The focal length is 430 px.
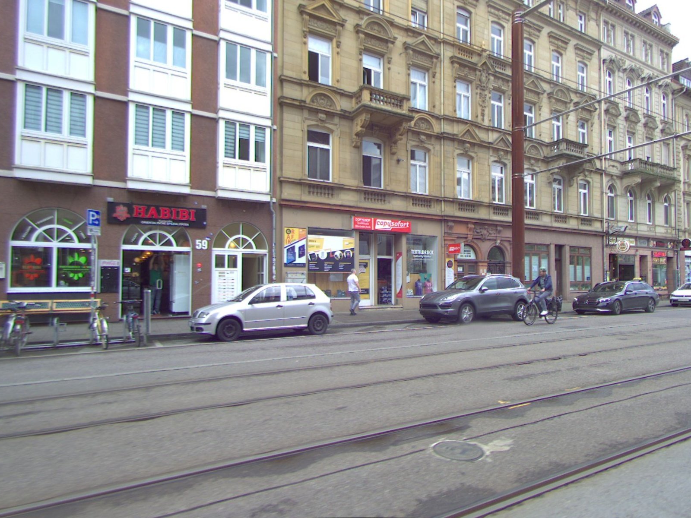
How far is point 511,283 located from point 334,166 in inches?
331

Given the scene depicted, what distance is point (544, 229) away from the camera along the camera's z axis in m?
24.3

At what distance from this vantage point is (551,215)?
24.6 meters

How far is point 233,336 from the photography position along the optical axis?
11.0 metres

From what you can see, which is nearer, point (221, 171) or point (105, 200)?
point (105, 200)

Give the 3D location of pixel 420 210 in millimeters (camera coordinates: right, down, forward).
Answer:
(3524, -2207, 19750)

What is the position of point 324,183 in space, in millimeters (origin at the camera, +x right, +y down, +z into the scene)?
(-871, -2985, 17578)

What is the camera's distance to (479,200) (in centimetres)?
2145

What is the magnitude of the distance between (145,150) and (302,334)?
8.02 meters

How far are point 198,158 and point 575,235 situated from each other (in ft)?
72.5

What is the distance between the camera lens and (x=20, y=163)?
41.4ft

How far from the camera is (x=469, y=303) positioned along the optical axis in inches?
575

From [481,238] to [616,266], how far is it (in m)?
14.8

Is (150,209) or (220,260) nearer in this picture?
(150,209)

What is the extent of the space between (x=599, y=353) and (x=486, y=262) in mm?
15082

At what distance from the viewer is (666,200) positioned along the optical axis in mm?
31124

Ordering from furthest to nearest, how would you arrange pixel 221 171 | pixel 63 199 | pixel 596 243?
1. pixel 596 243
2. pixel 221 171
3. pixel 63 199

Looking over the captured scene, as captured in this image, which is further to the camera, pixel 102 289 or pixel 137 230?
pixel 137 230

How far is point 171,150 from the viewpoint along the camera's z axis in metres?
14.5

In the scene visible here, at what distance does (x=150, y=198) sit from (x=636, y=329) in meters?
15.1

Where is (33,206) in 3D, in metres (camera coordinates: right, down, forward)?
(-9.39, -1.51, 13.31)

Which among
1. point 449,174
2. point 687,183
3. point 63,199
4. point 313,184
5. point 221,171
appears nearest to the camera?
point 63,199

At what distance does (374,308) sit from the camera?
17974 millimetres
